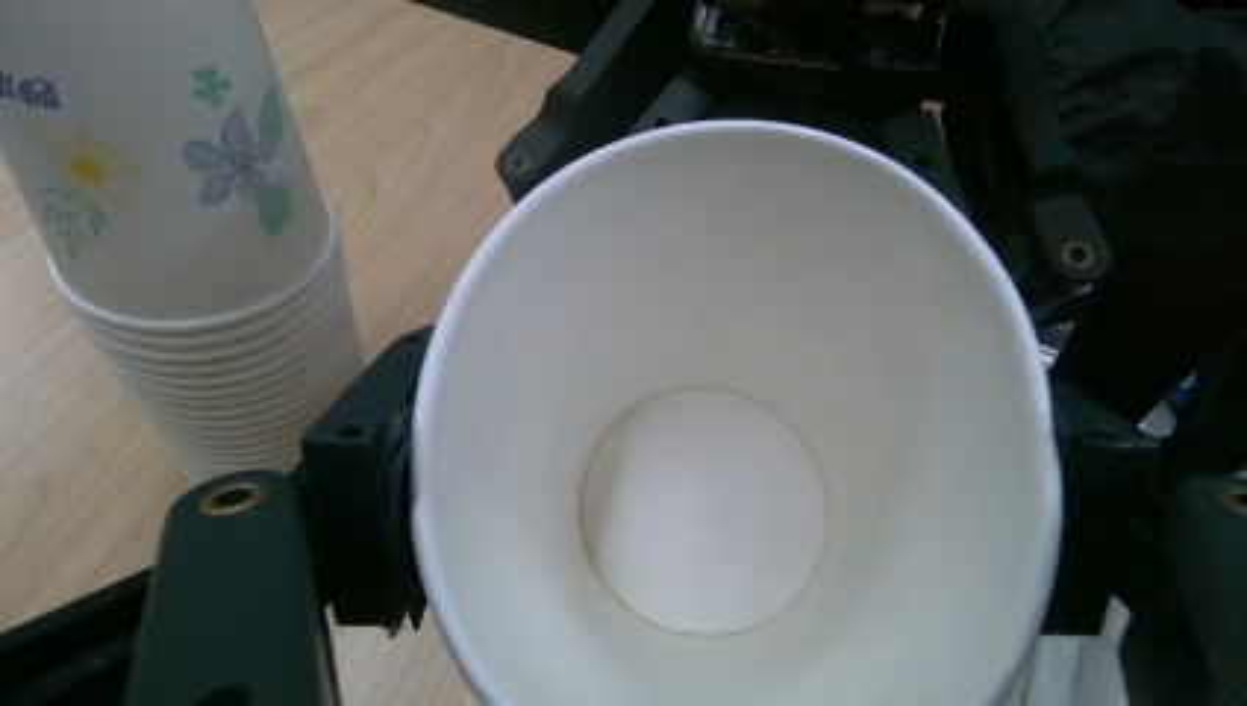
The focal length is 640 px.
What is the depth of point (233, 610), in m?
0.051
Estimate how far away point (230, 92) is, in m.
0.141
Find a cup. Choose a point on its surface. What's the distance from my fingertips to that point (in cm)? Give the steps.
Where the fingertips would meet: pixel (677, 395), depth ≈ 11.4 cm
Cup: pixel (736, 428), depth ≈ 11.7 cm
Forward = object depth - fingertip depth = 11.7 - 11.4 = 0.3 cm
Right of the fingertips ≈ 1.1 cm
Down from the fingertips ≈ 0.6 cm
Total distance = √(forward² + right² + down²) = √(0.3² + 1.1² + 0.6²) = 1.3 cm
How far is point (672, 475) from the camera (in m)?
0.116
